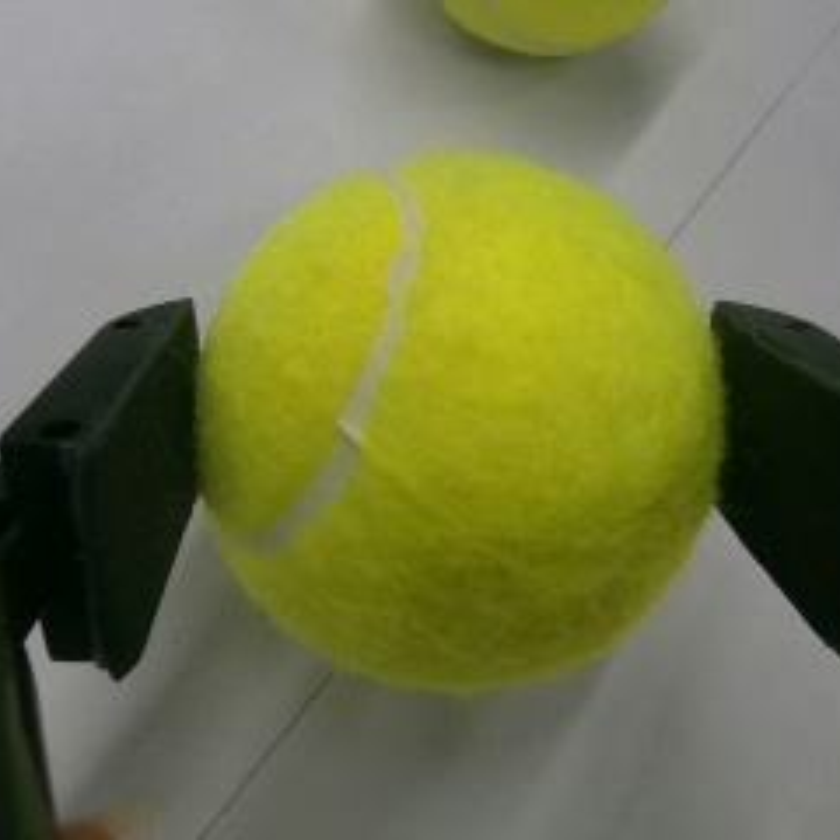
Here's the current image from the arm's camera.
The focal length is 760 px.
* **the tennis ball seen at (460, 379) width (real) (millimeters):** 64
